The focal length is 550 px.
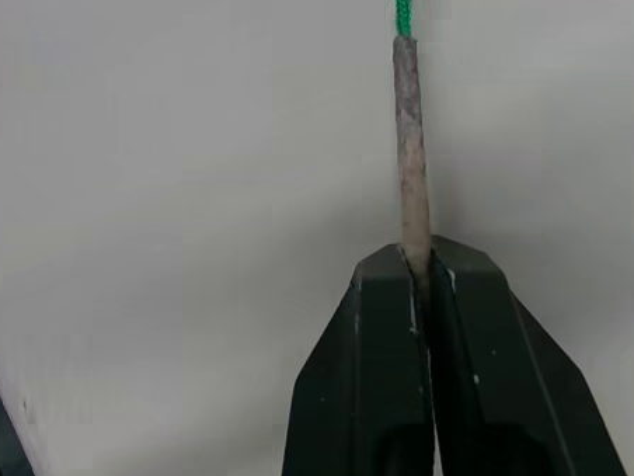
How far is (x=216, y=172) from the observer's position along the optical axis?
0.334 feet

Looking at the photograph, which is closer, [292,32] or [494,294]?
[494,294]

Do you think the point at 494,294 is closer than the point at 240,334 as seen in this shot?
Yes

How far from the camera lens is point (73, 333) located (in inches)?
4.11

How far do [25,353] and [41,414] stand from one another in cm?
1.2

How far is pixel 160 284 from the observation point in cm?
10.3

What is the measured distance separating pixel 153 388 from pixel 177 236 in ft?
0.092

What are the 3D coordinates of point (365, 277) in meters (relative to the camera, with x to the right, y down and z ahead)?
(0.007, 0.005, 0.075)

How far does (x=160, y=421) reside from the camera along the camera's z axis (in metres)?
0.104

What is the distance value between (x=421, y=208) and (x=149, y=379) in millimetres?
58

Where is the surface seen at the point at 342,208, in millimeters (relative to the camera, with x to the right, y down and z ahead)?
(5, -5, 98)

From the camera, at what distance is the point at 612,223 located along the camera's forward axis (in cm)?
9.6

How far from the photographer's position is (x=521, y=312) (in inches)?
2.73

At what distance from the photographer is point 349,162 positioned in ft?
0.318

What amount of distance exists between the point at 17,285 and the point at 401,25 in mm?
84

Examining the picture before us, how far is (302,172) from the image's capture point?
99 mm

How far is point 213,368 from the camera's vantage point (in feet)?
0.337

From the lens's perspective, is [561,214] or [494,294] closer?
[494,294]

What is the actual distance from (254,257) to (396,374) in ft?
0.150

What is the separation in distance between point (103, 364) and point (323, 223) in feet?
0.157

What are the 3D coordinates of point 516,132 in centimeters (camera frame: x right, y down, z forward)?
(3.6, -1.9, 9.6)
